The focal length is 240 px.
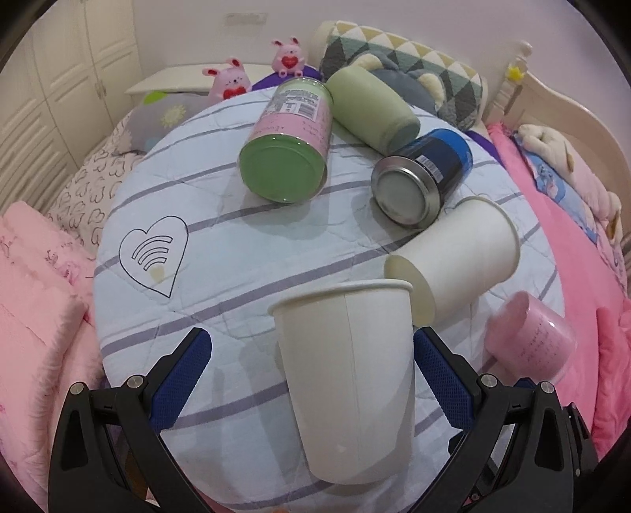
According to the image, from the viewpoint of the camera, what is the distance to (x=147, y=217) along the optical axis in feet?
0.55

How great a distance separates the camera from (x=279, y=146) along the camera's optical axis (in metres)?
0.15

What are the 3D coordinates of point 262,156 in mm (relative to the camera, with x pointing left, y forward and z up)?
(32, 154, 70)

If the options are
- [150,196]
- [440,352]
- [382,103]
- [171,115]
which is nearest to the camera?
[440,352]

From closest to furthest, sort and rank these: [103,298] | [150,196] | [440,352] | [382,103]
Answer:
1. [440,352]
2. [103,298]
3. [150,196]
4. [382,103]

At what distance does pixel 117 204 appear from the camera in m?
0.17

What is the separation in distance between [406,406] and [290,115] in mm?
190

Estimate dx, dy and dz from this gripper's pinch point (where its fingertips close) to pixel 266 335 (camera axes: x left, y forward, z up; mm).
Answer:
(26, 10, -11)

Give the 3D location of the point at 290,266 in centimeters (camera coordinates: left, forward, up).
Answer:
(1.4, 16.5, -0.5)

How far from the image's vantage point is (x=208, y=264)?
15.8cm

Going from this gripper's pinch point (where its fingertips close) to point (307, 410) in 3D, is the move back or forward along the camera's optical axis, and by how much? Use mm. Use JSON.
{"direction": "back", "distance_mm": 41}

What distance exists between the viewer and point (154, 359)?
0.12 meters

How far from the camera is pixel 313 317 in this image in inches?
3.58

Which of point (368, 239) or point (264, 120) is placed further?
point (368, 239)

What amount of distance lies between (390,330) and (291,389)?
5.1cm

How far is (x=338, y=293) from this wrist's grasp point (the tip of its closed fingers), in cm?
4.8

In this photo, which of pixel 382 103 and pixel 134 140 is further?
pixel 134 140

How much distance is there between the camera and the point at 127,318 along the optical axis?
0.13m

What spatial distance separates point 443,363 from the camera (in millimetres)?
78

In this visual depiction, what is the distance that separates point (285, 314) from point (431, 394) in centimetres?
11.9

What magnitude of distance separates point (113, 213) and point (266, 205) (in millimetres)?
150

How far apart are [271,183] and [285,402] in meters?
0.15

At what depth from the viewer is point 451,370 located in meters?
0.07

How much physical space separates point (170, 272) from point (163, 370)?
9.6 centimetres

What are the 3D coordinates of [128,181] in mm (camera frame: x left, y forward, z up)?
(186, 190, 80)

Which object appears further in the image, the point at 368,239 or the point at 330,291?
the point at 368,239

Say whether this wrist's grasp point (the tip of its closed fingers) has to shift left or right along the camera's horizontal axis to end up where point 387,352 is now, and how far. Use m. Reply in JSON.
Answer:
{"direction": "right", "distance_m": 0.030}
